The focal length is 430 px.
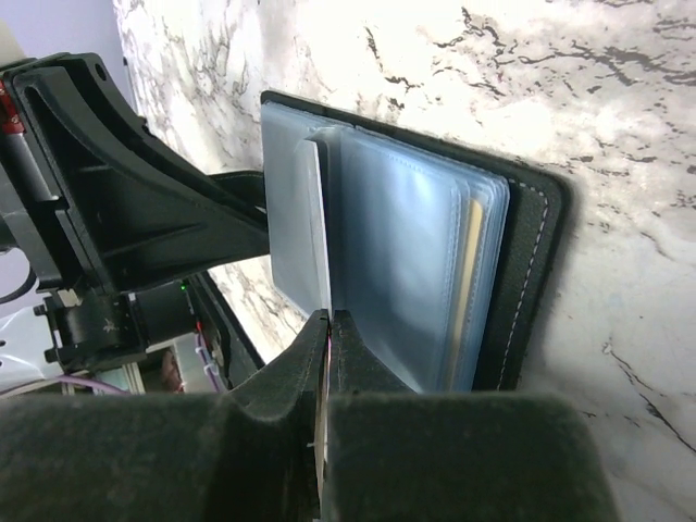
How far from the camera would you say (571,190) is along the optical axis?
0.296 feet

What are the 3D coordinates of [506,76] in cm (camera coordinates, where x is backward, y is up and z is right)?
(-9.6, 4.3, 3.5)

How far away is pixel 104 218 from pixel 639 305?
0.202 metres

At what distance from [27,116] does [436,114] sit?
151mm

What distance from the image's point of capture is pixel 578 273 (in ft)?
0.308

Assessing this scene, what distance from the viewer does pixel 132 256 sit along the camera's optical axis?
0.204 metres

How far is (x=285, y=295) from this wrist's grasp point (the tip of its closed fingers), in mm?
75

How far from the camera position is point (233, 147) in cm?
26.7

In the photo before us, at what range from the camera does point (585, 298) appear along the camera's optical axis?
0.309 ft

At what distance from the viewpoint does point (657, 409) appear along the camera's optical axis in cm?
8.7

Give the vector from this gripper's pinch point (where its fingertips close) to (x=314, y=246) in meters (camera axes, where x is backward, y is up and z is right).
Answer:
(-0.023, 0.027, -0.009)

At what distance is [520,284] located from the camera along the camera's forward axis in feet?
0.345

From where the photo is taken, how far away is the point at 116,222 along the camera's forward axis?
194 millimetres

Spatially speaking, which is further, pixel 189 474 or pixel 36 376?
pixel 36 376

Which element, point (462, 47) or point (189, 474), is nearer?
point (189, 474)

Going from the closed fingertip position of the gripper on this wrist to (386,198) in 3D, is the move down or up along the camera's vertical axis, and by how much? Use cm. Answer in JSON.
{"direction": "up", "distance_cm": 4.0}

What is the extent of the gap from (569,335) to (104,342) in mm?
431

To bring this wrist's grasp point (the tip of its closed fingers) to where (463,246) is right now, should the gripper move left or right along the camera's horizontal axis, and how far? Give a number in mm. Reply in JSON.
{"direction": "right", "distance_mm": 35}

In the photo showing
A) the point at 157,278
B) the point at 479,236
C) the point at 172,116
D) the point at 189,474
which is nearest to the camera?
the point at 189,474

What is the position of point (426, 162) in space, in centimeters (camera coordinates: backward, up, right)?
(-11.5, 2.7, 2.0)

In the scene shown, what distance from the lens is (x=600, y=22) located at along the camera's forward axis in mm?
77

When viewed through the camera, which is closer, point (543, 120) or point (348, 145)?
point (543, 120)

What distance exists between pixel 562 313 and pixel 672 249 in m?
0.028

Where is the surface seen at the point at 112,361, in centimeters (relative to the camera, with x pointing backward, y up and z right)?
(-42.5, -9.8, -24.1)

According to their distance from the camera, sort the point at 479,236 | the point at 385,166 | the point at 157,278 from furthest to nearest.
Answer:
the point at 157,278, the point at 385,166, the point at 479,236

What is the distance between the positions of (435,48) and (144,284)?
0.171 metres

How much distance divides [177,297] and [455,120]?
1.411 feet
